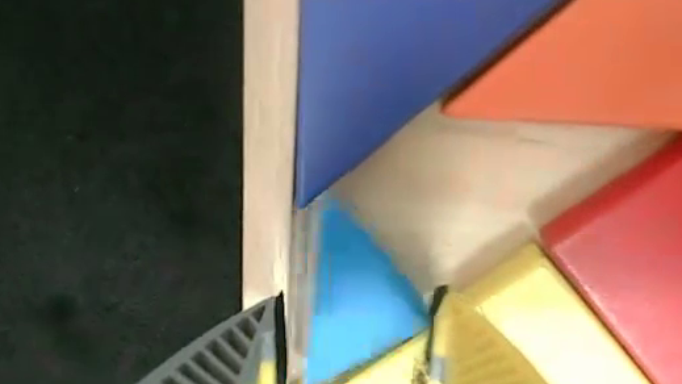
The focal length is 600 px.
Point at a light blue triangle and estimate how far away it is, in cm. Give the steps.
Position in the image: (368, 309)
Edge pixels: (314, 293), (423, 304)
Span in the image = sqrt((423 - 314)**2 + (304 - 293)**2) = 110 px
Physical span ~ 2.4 cm
Distance from the camera = focal length * physical span / span in the image = 600 * 2.4 / 110 = 13.1 cm
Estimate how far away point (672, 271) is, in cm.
11.5
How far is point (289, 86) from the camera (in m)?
0.11
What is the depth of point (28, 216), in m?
0.13
